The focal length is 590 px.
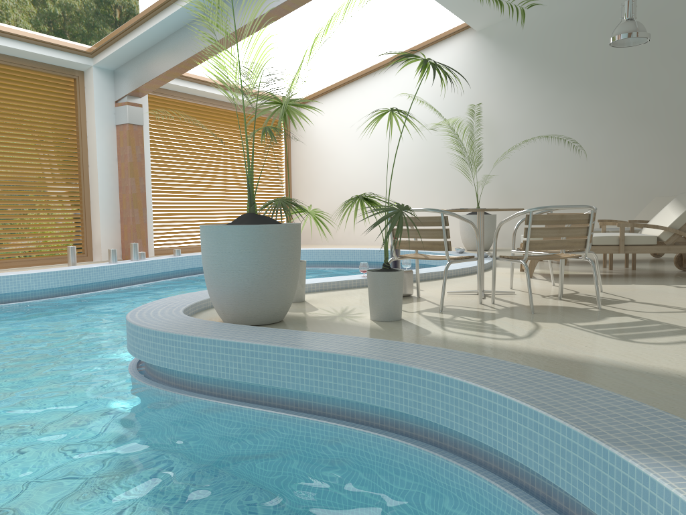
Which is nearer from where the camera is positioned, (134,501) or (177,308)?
(134,501)

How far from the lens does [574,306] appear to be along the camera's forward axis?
14.3 ft

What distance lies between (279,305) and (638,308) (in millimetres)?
2535

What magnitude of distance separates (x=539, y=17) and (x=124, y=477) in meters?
10.9

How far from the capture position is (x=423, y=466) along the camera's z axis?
7.39 feet

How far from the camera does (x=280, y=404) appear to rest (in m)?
2.99

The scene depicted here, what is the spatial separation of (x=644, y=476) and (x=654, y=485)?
0.13ft

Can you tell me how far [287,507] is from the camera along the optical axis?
196cm

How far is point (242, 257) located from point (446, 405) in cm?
176

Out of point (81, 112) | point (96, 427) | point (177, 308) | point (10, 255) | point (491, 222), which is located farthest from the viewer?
point (491, 222)

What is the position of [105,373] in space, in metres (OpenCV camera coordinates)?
(-1.47, 0.72, 3.69)

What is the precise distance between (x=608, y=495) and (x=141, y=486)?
1.54 m

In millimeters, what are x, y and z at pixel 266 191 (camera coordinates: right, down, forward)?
(-1740, -1510, 13595)

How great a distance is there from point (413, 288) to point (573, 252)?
1.44 metres

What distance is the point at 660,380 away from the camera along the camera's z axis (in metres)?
2.43

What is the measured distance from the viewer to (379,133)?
41.5 feet

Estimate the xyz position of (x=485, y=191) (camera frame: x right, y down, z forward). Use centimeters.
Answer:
(276, -128, 1153)

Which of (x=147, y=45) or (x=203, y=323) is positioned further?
(x=147, y=45)

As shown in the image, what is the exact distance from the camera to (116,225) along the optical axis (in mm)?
9677

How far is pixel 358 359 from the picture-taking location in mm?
2606

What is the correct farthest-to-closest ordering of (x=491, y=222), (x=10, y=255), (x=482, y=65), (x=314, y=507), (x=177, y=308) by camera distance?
1. (x=482, y=65)
2. (x=491, y=222)
3. (x=10, y=255)
4. (x=177, y=308)
5. (x=314, y=507)

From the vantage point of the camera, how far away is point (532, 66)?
429 inches

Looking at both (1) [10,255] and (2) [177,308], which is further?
(1) [10,255]
